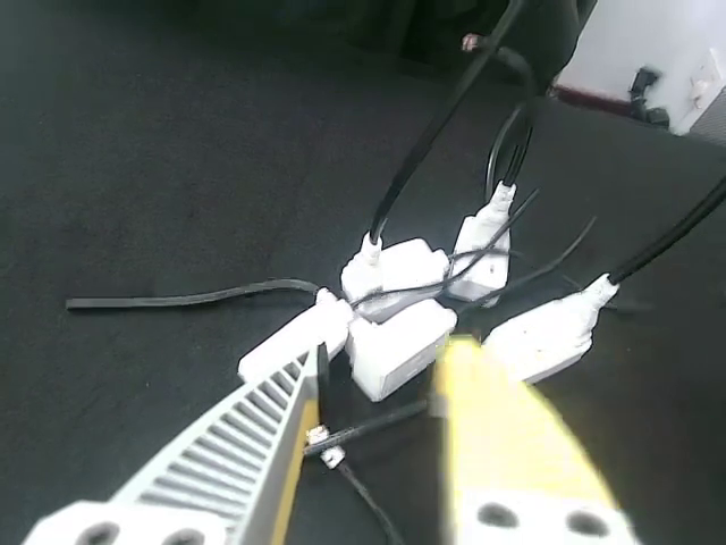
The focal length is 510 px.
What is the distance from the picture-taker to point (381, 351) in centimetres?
23.0

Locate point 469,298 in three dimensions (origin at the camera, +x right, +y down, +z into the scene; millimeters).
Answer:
(64, 17, 279)

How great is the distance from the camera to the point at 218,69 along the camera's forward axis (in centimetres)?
37.8

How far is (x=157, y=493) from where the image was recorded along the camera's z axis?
0.079 metres

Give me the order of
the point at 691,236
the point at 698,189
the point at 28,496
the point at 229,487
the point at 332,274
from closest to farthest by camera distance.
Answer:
1. the point at 229,487
2. the point at 28,496
3. the point at 332,274
4. the point at 691,236
5. the point at 698,189

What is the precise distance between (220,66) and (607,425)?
1.114 feet

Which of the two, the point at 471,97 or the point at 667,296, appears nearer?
the point at 667,296

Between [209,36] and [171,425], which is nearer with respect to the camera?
[171,425]

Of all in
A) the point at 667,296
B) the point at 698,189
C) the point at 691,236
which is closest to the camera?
the point at 667,296

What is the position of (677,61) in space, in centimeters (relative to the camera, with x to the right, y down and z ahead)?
(79.5, -49.7, 125.5)

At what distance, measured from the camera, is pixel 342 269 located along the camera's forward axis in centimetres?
28.7

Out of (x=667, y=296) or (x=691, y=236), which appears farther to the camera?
(x=691, y=236)

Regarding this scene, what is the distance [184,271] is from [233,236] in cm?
3.4

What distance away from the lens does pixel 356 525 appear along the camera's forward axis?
0.695 ft

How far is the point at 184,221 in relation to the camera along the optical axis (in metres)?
0.291

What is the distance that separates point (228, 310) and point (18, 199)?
13.6 centimetres

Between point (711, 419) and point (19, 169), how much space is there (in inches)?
15.73

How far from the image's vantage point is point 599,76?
138.3cm

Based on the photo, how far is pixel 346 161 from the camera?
1.115 feet

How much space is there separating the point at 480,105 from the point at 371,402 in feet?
0.858

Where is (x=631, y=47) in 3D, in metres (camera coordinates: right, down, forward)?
(0.707, -0.552, 1.305)

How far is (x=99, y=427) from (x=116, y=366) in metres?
0.028

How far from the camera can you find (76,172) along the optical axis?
301 millimetres
